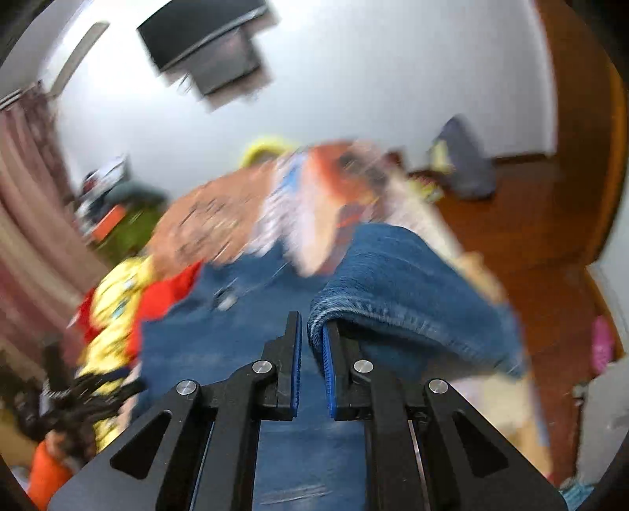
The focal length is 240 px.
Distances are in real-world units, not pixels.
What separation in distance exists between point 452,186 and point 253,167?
1.04 metres

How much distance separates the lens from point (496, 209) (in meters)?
0.97

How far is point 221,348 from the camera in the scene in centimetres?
31.9

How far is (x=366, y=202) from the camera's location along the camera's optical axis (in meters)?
0.53

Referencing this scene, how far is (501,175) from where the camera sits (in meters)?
1.11

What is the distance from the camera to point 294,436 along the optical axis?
0.21m

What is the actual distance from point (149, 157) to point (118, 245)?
65.5 cm

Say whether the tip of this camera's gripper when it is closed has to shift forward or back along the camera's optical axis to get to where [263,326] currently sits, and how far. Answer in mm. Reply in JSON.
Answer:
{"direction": "forward", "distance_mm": 196}

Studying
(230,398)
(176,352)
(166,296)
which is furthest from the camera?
(166,296)

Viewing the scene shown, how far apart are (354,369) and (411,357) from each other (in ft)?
0.27

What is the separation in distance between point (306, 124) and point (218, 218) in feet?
2.88

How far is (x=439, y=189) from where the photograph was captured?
48.37 inches

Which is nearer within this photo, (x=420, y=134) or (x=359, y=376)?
(x=359, y=376)

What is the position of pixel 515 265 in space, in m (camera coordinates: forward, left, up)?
(0.738, -0.871, -0.024)

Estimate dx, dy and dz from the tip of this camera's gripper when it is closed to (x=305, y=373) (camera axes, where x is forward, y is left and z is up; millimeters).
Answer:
(109, 3, -83)

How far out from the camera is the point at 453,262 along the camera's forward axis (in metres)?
0.32

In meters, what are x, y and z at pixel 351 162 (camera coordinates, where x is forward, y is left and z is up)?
(0.629, -0.123, 0.270)

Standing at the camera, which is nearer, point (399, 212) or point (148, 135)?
point (399, 212)

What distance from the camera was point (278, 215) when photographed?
0.54 meters

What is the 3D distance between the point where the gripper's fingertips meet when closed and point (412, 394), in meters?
0.07

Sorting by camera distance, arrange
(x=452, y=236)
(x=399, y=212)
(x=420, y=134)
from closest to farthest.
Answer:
(x=399, y=212) < (x=452, y=236) < (x=420, y=134)

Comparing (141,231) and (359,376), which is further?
(141,231)

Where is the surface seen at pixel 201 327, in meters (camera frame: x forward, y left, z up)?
(0.368, 0.175, -0.112)

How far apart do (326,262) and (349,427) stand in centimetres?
28.7

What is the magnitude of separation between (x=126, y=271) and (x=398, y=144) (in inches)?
58.20

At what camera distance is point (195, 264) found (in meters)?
0.55

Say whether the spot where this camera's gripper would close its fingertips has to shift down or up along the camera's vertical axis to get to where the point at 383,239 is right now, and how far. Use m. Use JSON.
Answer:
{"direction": "up", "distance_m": 0.052}
